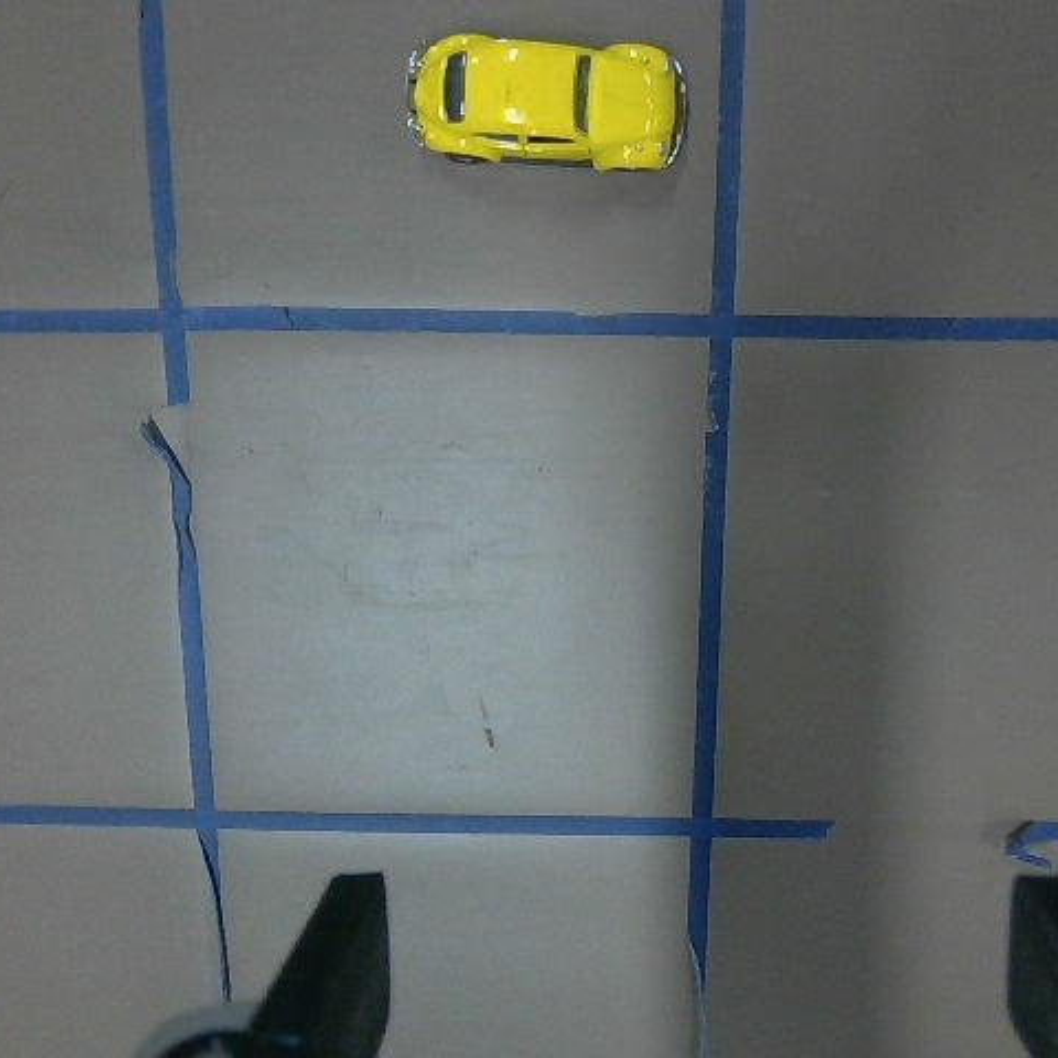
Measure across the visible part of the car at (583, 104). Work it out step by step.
Actual size ≈ 11.2 cm
Opposite edges: (410, 95), (685, 110)
Apparent size = sqrt((685 - 410)^2 + (110 - 95)^2) = 275 px
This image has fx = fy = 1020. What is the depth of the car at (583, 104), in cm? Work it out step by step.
Distance from the camera = focal length * actual size / apparent size = 1020 * 11.2 / 275 = 41.5 cm
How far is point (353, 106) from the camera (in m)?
0.433
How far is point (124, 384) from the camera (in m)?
0.456
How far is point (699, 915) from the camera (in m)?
0.510
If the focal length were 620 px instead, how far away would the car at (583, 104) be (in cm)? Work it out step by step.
Distance from the camera = focal length * actual size / apparent size = 620 * 11.2 / 275 = 25.3 cm
